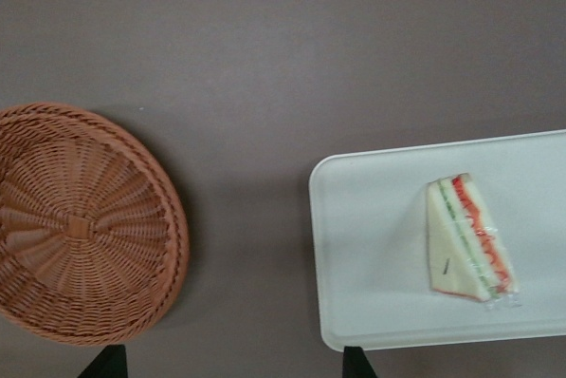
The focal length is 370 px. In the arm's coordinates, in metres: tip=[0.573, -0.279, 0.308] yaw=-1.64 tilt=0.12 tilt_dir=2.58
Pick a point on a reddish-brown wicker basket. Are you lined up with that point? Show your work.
Reddish-brown wicker basket: at (63, 223)
Going straight down, the gripper lands at: (267, 210)
Gap right in the image ≈ -0.255 m
Gap up in the image ≈ -0.017 m
Image right, in the arm's axes = (cos(yaw), sin(yaw)) = (cos(-1.64), sin(-1.64)) = (-0.069, -0.998)
Image up, in the arm's axes = (-sin(yaw), cos(yaw)) = (0.998, -0.069)
Move = gap right × image right + gap up × image up = -0.255 × (-0.069, -0.998) + (-0.017) × (0.998, -0.069) = (0.001, 0.256) m
Target = tip + move = (0.573, -0.279) + (0.001, 0.256) = (0.574, -0.023) m
Distance to move = √(0.001² + 0.256²) = 0.256 m
Lined up (within 0.02 m)? 0.256 ≥ 0.02, so no
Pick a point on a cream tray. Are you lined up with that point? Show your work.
Cream tray: at (367, 237)
Going straight down, the gripper lands at: (267, 210)
Gap right in the image ≈ 0.125 m
Gap up in the image ≈ -0.035 m
Image right, in the arm's axes = (cos(yaw), sin(yaw)) = (cos(-1.64), sin(-1.64)) = (-0.069, -0.998)
Image up, in the arm's axes = (-sin(yaw), cos(yaw)) = (0.998, -0.069)
Move = gap right × image right + gap up × image up = 0.125 × (-0.069, -0.998) + (-0.035) × (0.998, -0.069) = (-0.044, -0.122) m
Target = tip + move = (0.573, -0.279) + (-0.044, -0.122) = (0.529, -0.401) m
Distance to move = √((-0.044)² + (-0.122)²) = 0.130 m
Lined up (within 0.02 m)? 0.130 ≥ 0.02, so no
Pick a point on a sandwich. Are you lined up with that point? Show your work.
Sandwich: at (466, 237)
Going straight down, the gripper lands at: (267, 210)
Gap right in the image ≈ 0.215 m
Gap up in the image ≈ -0.016 m
Image right, in the arm's axes = (cos(yaw), sin(yaw)) = (cos(-1.64), sin(-1.64)) = (-0.069, -0.998)
Image up, in the arm's axes = (-sin(yaw), cos(yaw)) = (0.998, -0.069)
Move = gap right × image right + gap up × image up = 0.215 × (-0.069, -0.998) + (-0.016) × (0.998, -0.069) = (-0.031, -0.213) m
Target = tip + move = (0.573, -0.279) + (-0.031, -0.213) = (0.542, -0.492) m
Distance to move = √((-0.031)² + (-0.213)²) = 0.215 m
Lined up (within 0.02 m)? 0.215 ≥ 0.02, so no
